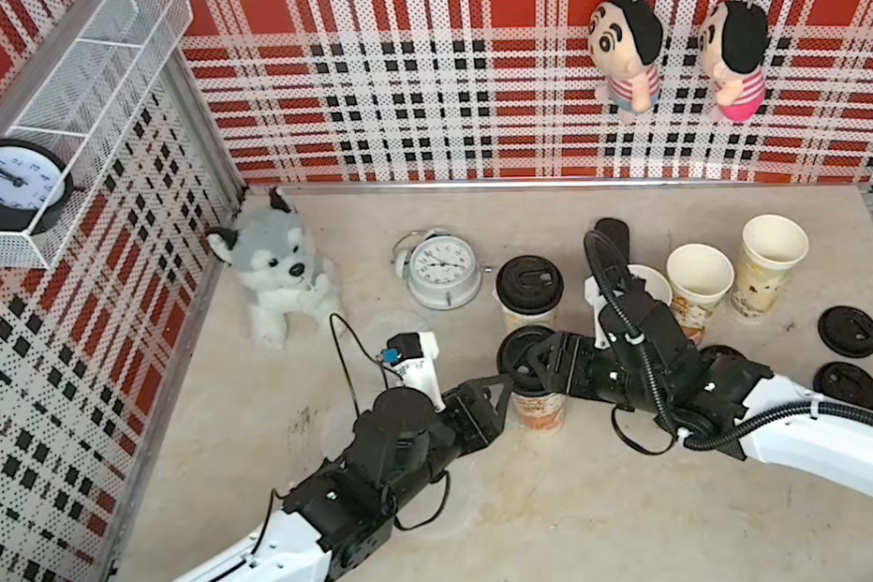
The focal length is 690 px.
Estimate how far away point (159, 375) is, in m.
1.040
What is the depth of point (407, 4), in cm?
100.7
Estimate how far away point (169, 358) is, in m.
1.064
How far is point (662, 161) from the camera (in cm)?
127.3
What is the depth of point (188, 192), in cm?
114.2
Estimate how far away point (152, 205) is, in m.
1.030
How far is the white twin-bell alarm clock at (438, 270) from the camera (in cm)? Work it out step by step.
Physical size ~ 13.0 cm
Opposite edges: (438, 231), (438, 309)
Size in pixels = 309 - 231 = 78 px
Depth = focal length * physical size / size in pixels = 690 * 13.0 / 78 = 115.0 cm
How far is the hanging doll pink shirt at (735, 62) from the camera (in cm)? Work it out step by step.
Physical size ~ 17.1 cm
Opposite edges: (735, 1), (735, 123)
Size in pixels = 123 - 1 = 122 px
Depth = focal length * physical size / size in pixels = 690 * 17.1 / 122 = 96.7 cm
